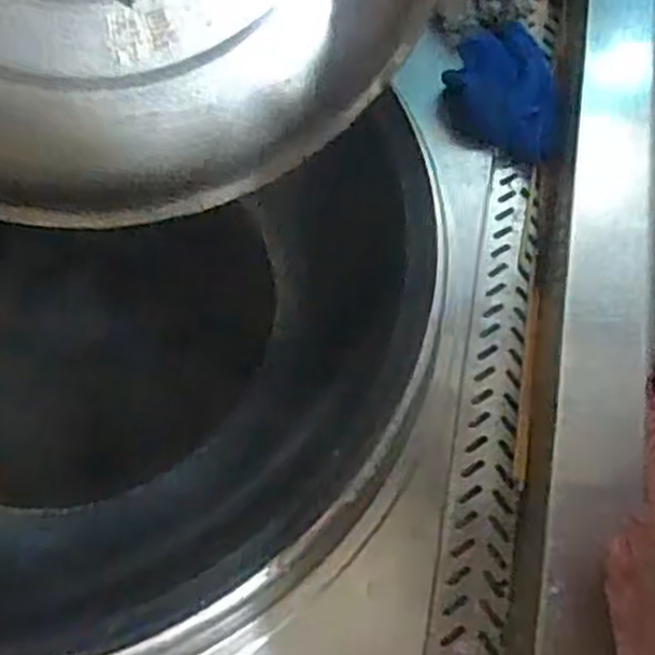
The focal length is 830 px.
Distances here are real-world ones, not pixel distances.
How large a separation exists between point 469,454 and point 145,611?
0.269 meters

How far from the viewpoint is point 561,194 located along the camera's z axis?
766 mm

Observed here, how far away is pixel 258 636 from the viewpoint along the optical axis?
58.8 centimetres

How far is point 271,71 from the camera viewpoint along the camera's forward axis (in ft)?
1.925

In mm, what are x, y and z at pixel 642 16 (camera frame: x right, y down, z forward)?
(339, -335, 873)

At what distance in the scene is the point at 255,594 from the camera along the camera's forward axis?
56.1cm

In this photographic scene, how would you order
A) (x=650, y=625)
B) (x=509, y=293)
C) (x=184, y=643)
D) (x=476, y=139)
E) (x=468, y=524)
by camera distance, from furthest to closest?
(x=476, y=139), (x=509, y=293), (x=468, y=524), (x=184, y=643), (x=650, y=625)

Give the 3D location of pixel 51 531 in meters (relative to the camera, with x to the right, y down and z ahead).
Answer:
(-0.217, 0.158, 0.660)

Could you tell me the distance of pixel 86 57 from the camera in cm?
54.7

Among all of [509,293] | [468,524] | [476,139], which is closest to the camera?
[468,524]

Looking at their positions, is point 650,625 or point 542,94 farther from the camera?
point 542,94

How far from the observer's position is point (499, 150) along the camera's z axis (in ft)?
2.576

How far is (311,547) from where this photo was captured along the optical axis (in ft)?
1.889

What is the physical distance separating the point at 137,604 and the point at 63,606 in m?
0.049

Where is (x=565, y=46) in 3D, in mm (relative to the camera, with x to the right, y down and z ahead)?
(244, -289, 834)

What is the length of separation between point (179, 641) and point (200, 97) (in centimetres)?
36.5

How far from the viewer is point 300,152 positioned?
62.8 centimetres

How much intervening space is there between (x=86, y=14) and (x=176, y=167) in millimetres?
122

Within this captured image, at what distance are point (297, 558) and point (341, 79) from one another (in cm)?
34.8

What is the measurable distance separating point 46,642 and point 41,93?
0.358 metres

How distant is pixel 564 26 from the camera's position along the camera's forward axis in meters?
0.824

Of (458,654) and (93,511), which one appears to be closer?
(458,654)

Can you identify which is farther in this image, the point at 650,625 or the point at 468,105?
the point at 468,105
